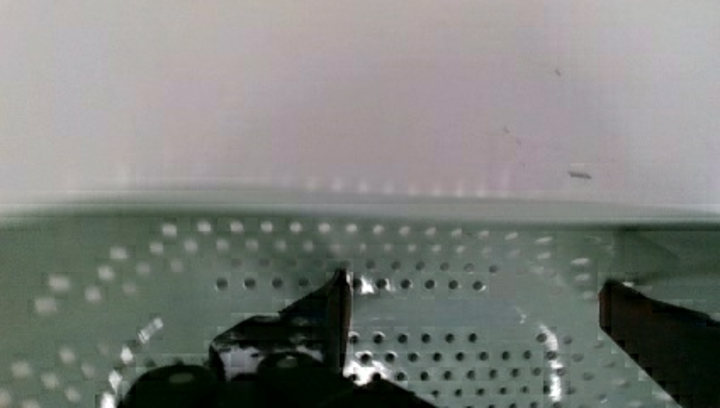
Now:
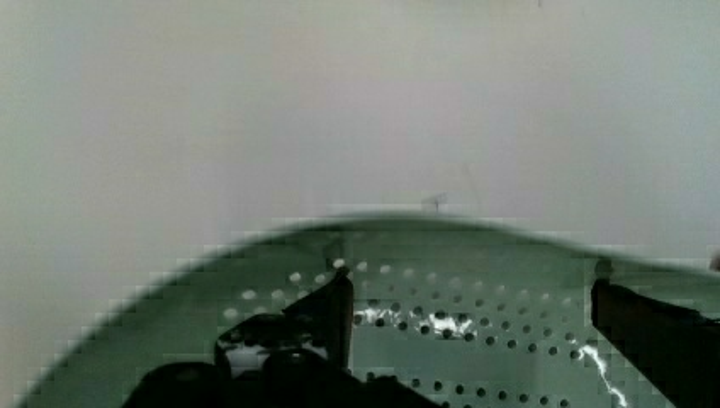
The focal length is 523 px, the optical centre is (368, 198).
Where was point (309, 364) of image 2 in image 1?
on the gripper
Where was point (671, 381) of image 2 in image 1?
on the gripper
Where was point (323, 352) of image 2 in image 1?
on the gripper
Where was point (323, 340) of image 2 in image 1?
on the gripper
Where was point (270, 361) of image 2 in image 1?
on the gripper
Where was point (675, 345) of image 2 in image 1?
on the gripper
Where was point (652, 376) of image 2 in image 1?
on the gripper
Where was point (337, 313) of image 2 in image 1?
on the gripper
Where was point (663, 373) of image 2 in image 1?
on the gripper
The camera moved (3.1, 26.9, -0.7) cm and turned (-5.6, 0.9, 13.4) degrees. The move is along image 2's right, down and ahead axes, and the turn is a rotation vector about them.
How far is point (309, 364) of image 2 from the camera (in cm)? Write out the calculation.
Match in image 1: it moves with the camera, so can't triangulate
Estimated depth ≈ 10.1 cm
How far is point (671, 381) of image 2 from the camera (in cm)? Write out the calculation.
Match in image 1: it moves with the camera, so can't triangulate
Estimated depth ≈ 12.9 cm
